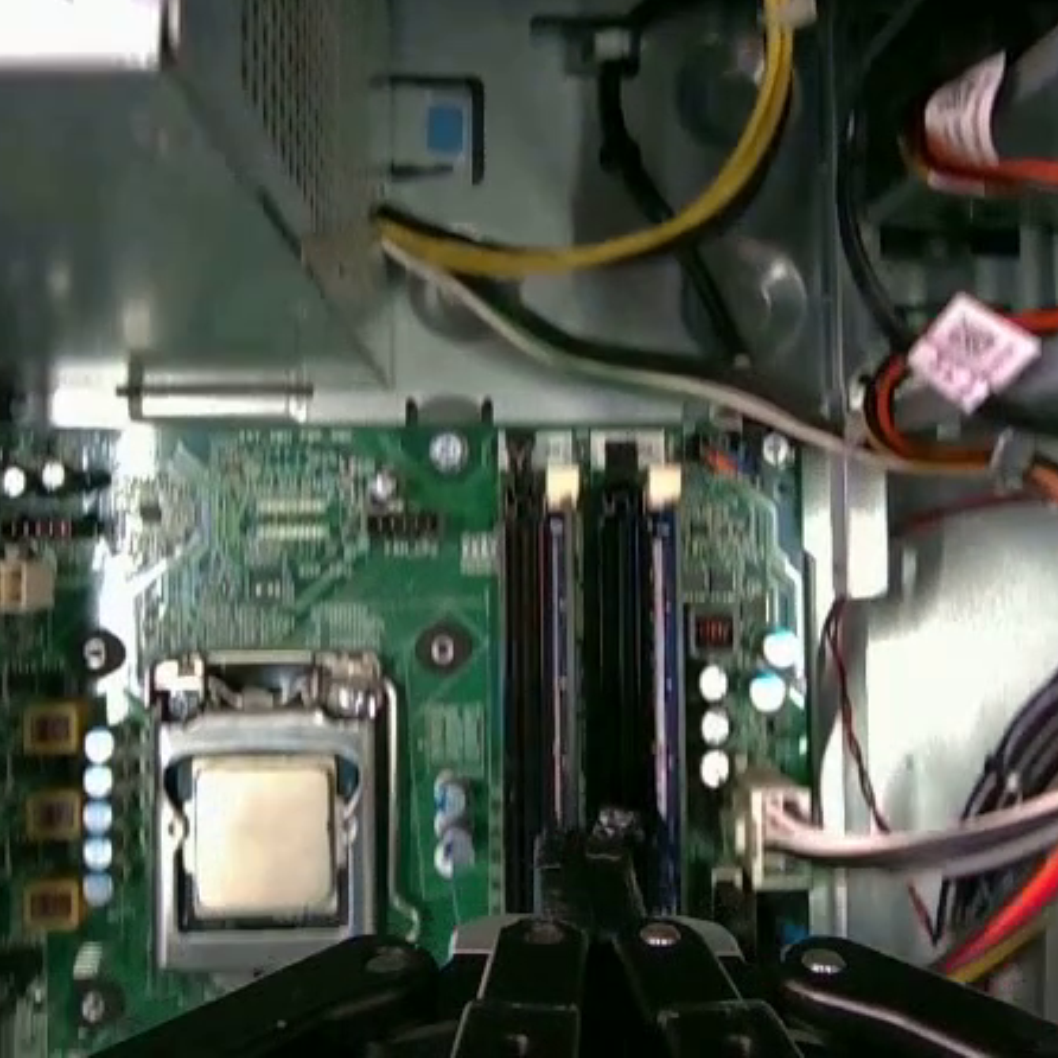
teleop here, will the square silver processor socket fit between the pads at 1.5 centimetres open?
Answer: no
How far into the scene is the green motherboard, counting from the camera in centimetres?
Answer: ~20.0 centimetres
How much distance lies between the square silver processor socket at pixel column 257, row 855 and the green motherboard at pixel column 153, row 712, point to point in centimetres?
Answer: ~3.8 centimetres
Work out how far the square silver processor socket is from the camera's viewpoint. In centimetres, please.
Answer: ~19.8 centimetres
